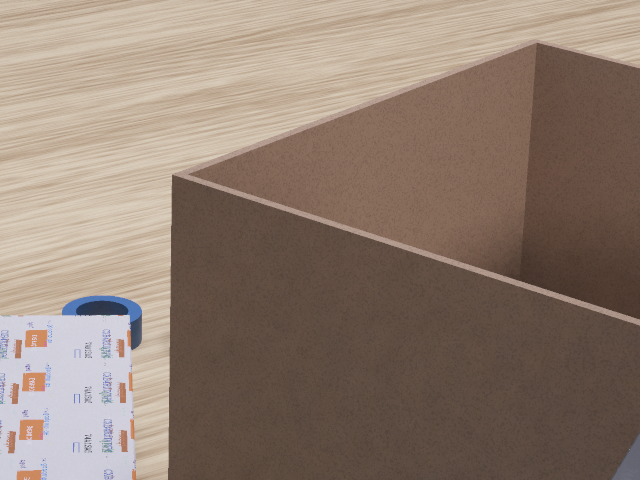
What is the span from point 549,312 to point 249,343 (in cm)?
17.0

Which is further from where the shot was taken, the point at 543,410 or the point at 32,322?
the point at 32,322

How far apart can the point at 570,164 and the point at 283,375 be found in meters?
0.30

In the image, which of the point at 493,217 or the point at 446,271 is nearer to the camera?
the point at 446,271

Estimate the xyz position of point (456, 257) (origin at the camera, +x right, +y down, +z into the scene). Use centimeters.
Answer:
(7.5, 1.0, 126.8)

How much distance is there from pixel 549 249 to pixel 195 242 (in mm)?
308

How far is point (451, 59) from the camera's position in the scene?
6.501 feet

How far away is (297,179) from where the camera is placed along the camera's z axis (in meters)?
1.13

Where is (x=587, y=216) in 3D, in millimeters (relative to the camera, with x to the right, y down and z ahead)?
(148, -13, 1287)

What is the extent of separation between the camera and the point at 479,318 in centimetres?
97.2

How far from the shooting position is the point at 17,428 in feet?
3.82

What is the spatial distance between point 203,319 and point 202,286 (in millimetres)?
16

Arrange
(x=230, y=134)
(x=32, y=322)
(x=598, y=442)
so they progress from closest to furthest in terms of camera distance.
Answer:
1. (x=598, y=442)
2. (x=32, y=322)
3. (x=230, y=134)

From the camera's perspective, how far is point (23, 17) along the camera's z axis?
2.05 metres

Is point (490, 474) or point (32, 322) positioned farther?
point (32, 322)

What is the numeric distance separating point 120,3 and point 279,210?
43.64 inches

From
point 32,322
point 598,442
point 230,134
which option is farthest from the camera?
point 230,134

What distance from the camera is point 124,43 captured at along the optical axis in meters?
1.99

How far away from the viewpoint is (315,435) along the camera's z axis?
105.0 centimetres

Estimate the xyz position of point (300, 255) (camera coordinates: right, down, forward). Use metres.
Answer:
(-0.009, 0.007, 1.026)

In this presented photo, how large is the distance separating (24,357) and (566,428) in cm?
38.6

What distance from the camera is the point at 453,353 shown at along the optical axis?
986mm

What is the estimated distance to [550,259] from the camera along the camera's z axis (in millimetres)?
1311
